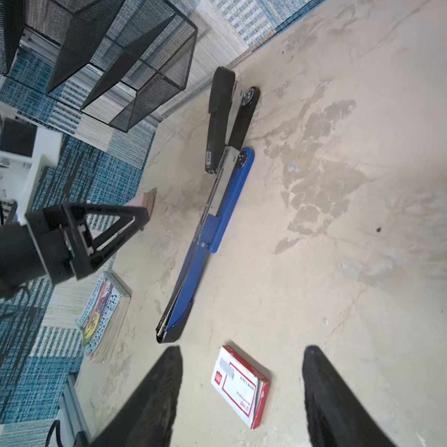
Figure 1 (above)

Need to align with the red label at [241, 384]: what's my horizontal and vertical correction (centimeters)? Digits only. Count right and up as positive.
(0.1, -16.1)
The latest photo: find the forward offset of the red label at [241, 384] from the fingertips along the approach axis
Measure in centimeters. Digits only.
9.3
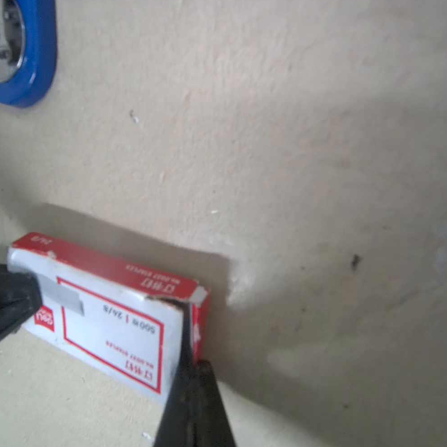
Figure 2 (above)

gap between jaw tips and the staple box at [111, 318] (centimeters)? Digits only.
3.1
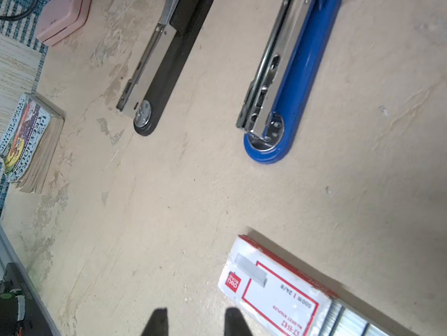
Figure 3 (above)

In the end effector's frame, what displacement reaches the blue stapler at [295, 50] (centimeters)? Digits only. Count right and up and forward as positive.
(6.9, 7.3, 13.2)
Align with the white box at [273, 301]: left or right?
right
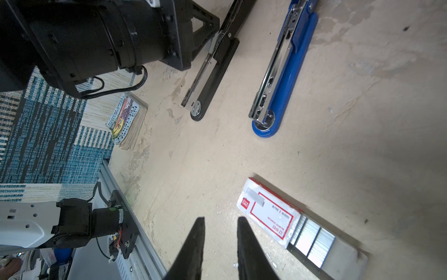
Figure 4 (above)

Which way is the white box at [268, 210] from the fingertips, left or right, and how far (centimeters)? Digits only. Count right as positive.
5.5
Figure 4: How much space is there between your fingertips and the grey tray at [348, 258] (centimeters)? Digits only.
12.9
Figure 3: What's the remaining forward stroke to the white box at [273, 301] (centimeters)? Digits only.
5.6
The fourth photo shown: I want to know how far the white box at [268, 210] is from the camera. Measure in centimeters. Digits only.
17.8
